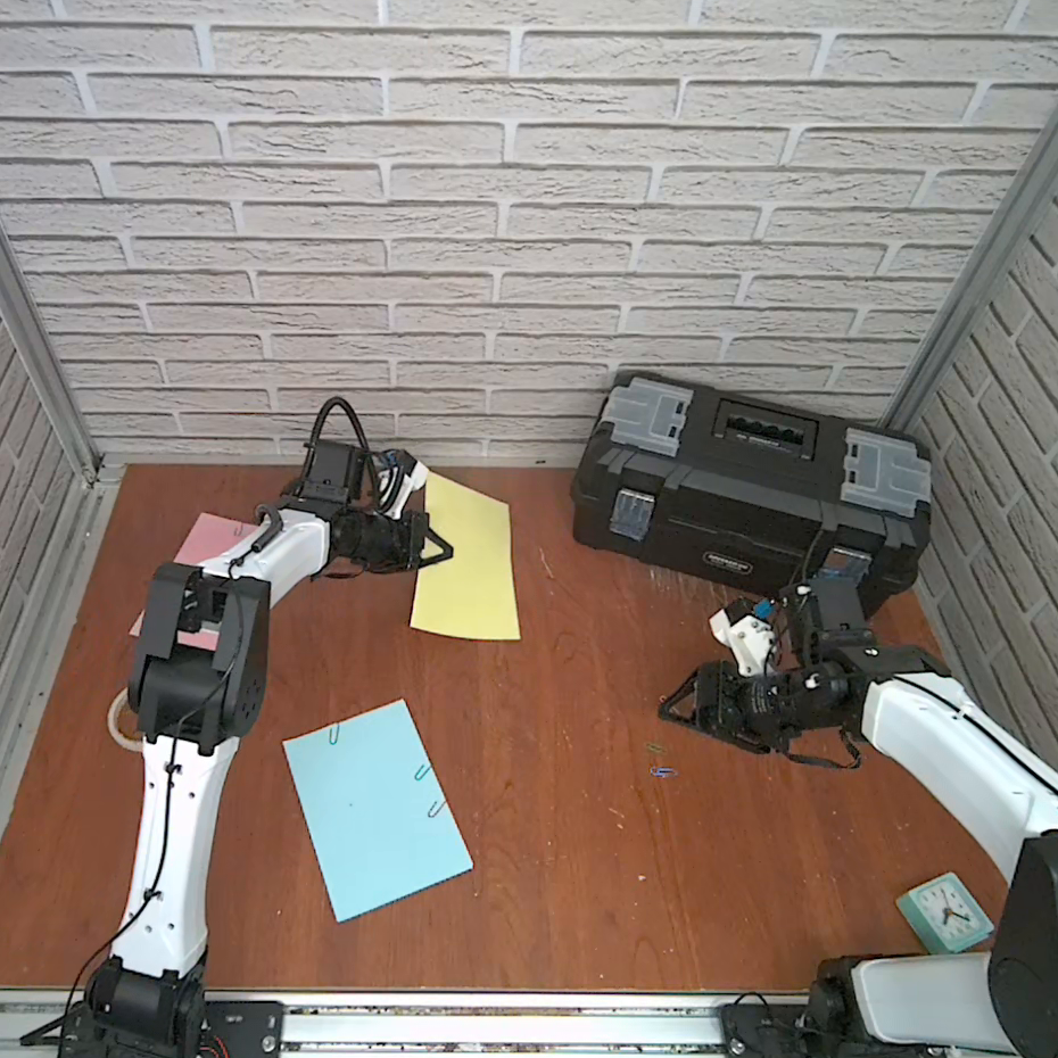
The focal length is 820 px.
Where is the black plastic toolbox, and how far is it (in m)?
(646, 431), 1.025 m
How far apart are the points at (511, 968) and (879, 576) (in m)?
0.603
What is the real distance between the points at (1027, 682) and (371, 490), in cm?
79.0
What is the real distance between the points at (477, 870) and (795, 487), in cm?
57.1
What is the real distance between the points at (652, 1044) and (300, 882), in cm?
37.1
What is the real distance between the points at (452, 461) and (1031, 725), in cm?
80.2
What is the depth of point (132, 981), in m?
0.653
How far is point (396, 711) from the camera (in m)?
0.974
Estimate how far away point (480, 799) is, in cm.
91.0
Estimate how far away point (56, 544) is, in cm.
117.9
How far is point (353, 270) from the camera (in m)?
1.031
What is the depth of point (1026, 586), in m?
0.950
